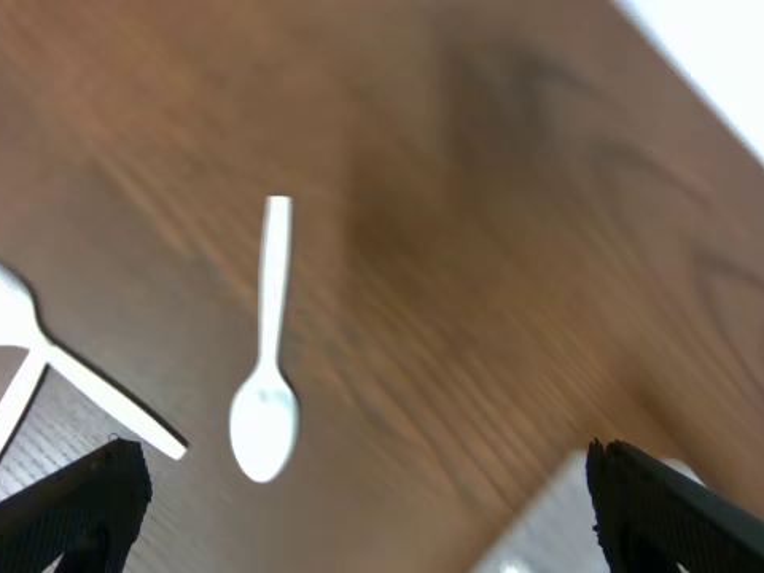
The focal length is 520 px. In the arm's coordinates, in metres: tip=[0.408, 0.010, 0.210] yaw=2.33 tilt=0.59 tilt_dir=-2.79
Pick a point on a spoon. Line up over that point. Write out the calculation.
Spoon: at (261, 413)
Where the gripper would land: (268, 371)
Offset right in the picture ≈ -0.004 m
Offset up in the picture ≈ -0.024 m
Picture right, in the arm's axes = (cos(yaw), sin(yaw)) = (cos(2.33), sin(2.33)) = (-0.688, 0.725)
Picture up, in the arm's axes = (-sin(yaw), cos(yaw)) = (-0.725, -0.688)
Move = offset right × picture right + offset up × picture up = -0.004 × (-0.688, 0.725) + (-0.024) × (-0.725, -0.688) = (0.020, 0.014) m
Goal = tip + move = (0.408, 0.010) + (0.020, 0.014) = (0.428, 0.024) m
Length of the move = √(0.020² + 0.014²) = 0.024 m
Lined up to begin with (within 0.02 m)? 0.024 ≥ 0.02, so no
